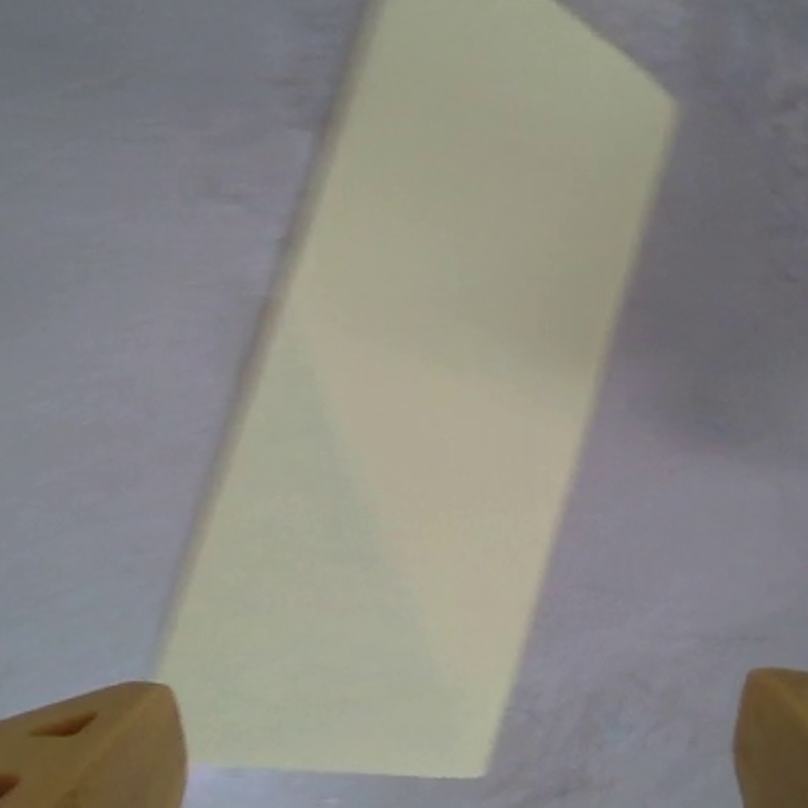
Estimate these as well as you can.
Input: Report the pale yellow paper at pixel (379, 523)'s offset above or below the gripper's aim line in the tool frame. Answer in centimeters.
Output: 4.3 cm down.
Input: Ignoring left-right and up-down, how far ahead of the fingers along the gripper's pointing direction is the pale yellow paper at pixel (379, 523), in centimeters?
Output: ~10.1 cm.
